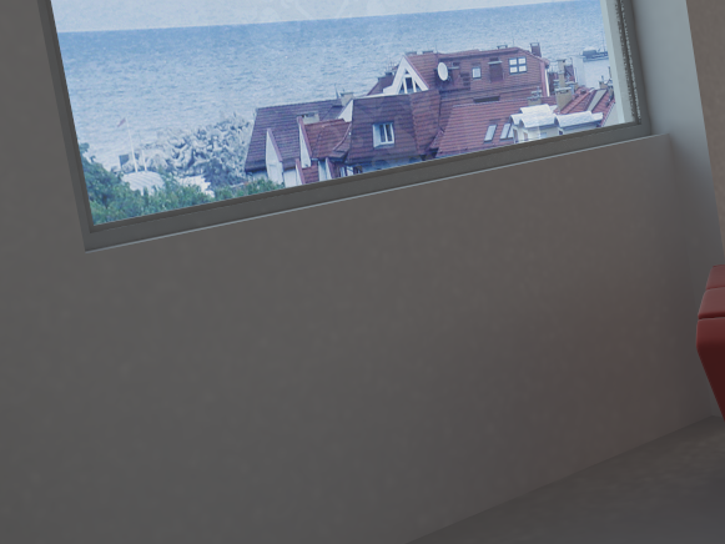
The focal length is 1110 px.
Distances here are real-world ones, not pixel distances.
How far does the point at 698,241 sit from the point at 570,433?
37.8 inches

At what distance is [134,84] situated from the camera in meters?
3.50

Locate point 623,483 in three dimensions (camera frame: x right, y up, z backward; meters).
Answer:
(0.95, -0.77, -4.02)

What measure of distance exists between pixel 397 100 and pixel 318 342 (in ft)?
3.04

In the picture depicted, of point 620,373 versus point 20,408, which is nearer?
point 20,408

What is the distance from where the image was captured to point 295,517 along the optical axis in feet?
12.1

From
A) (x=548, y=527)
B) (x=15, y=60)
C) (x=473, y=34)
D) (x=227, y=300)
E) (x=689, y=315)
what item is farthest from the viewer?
(x=689, y=315)

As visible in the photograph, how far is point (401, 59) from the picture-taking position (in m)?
3.96

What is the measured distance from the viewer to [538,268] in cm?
413

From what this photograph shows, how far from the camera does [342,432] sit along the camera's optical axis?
3.75m

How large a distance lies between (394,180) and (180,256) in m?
0.87

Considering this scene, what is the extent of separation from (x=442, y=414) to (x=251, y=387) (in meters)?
0.74

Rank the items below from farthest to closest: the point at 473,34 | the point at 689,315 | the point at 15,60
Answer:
the point at 689,315
the point at 473,34
the point at 15,60

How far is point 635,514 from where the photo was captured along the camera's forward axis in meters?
3.72

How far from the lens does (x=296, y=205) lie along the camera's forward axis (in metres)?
3.75

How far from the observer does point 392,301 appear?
12.6 ft

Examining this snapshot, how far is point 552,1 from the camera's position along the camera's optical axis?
4.29 meters

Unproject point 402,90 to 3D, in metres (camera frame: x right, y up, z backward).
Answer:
(0.14, 0.66, -3.97)

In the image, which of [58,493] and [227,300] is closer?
[58,493]

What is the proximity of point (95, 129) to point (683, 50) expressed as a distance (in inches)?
89.9

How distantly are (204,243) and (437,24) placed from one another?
4.09 feet

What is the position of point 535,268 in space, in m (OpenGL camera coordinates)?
(0.65, 0.01, -4.12)

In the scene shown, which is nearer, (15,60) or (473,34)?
(15,60)
